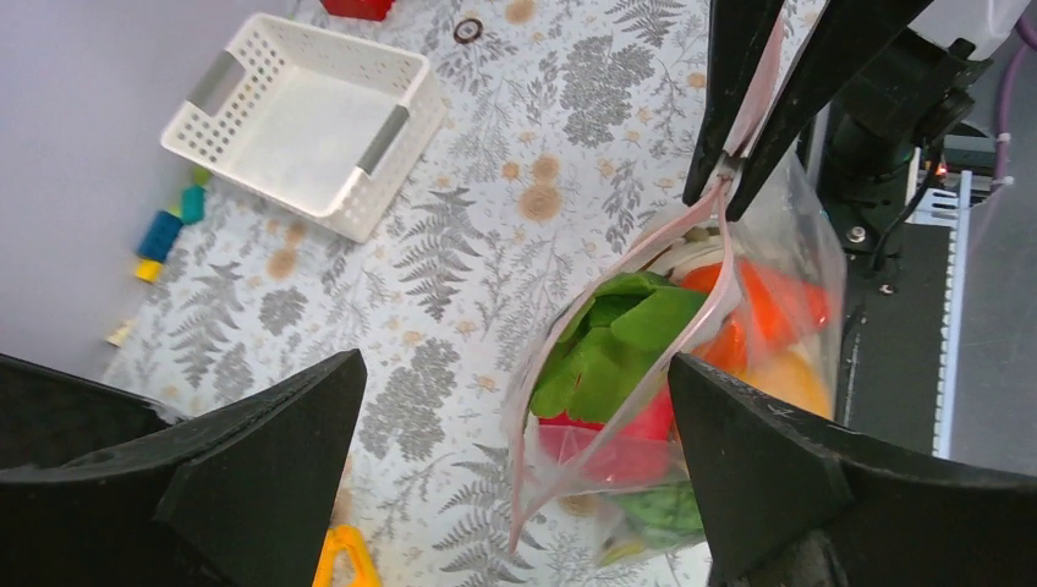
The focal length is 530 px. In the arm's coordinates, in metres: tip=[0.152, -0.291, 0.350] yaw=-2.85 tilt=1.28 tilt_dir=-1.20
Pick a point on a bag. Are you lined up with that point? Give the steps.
Bag: pixel (646, 312)
Spot straight below the gripper: (615, 466)
Error right in the image: about 0.038 m
Error up in the image: about 0.018 m
Image right, in the arm's axes = (cos(yaw), sin(yaw)) = (cos(-2.85), sin(-2.85)) = (-0.958, -0.287)
Image up, in the arm's axes = (-sin(yaw), cos(yaw)) = (0.287, -0.958)
Move = error right * image right + error up * image up = 0.038 * (-0.958, -0.287) + 0.018 * (0.287, -0.958) = (-0.031, -0.028) m
Goal = tip + move = (0.152, -0.291) + (-0.031, -0.028) = (0.121, -0.319) m
Distance to move = sqrt((-0.031)^2 + (-0.028)^2) = 0.042 m
Lined up (within 0.02 m)? 0.042 >= 0.02, so no
